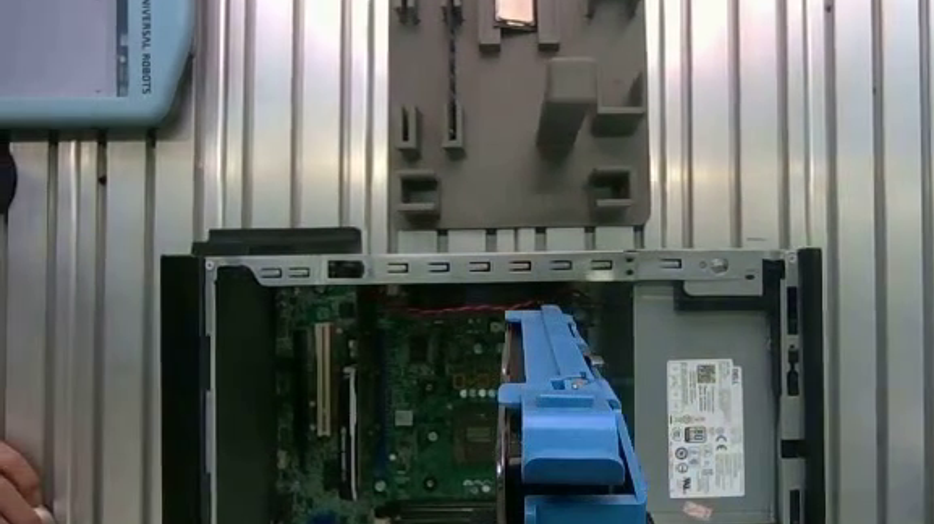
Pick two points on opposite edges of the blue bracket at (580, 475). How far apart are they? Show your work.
Actual span ≈ 2.1 cm
Edges: (523, 481), (639, 469)
Apparent span = sqrt((639 - 523)^2 + (481 - 469)^2) = 117 px
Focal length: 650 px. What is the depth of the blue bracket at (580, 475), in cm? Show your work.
Distance = focal length * actual span / apparent span = 650 * 2.1 / 117 = 11.7 cm
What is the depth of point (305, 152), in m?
0.521
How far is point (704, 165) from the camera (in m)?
0.524
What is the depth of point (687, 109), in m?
0.526
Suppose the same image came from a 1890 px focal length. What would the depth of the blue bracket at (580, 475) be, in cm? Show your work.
Distance = focal length * actual span / apparent span = 1890 * 2.1 / 117 = 33.9 cm
